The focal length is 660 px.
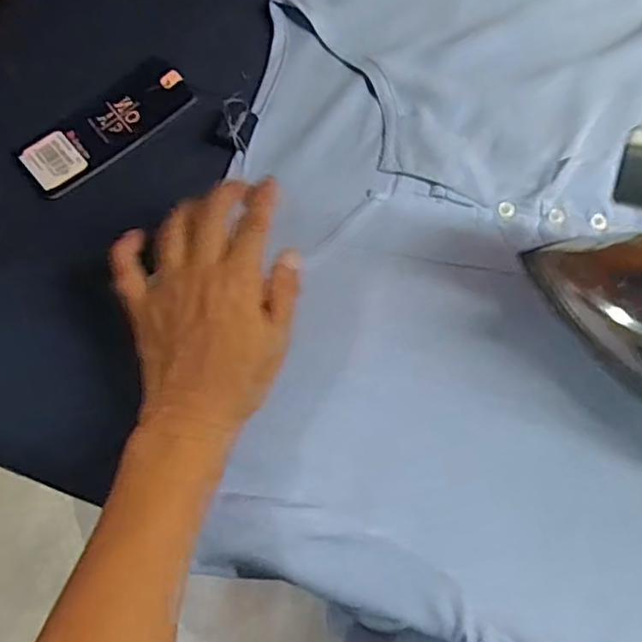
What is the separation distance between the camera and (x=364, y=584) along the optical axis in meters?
0.370

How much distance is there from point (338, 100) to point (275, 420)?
0.223m

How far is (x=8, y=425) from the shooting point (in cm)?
42.4

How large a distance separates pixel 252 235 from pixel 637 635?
0.301m

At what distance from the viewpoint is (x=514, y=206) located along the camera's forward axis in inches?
16.66

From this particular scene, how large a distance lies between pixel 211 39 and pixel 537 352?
11.92 inches

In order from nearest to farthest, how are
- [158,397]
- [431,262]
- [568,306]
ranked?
[158,397] → [568,306] → [431,262]

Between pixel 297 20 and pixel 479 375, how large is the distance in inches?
10.84

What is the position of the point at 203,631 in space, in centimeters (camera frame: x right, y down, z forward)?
(-16.2, 42.7, 90.0)

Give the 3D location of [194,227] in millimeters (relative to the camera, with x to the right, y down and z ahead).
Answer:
(-67, -50, 349)

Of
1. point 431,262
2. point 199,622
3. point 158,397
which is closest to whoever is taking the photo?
point 158,397

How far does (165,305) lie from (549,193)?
0.833 feet

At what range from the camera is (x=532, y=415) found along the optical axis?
39.5 cm

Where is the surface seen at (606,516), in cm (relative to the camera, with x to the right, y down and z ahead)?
(16.5, 11.3, 38.0)

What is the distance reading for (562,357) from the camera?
0.403 m

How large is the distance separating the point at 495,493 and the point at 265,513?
0.134 meters

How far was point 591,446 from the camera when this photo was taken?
0.391m

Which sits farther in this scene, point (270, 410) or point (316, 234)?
point (316, 234)

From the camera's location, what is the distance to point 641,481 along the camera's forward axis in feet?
1.261

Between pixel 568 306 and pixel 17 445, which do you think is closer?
pixel 568 306

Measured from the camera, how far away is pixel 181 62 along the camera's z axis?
45.3cm

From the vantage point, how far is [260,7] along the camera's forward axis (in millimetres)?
462

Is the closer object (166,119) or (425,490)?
(425,490)
